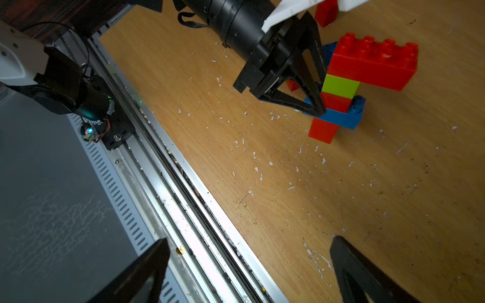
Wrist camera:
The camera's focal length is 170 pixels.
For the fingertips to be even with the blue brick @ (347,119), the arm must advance 13.8 cm.
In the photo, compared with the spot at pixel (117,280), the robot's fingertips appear higher.
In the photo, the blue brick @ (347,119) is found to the right of the gripper.
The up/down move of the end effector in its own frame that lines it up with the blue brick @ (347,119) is 2.7 cm up.
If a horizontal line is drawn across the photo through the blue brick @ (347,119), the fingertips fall below it.
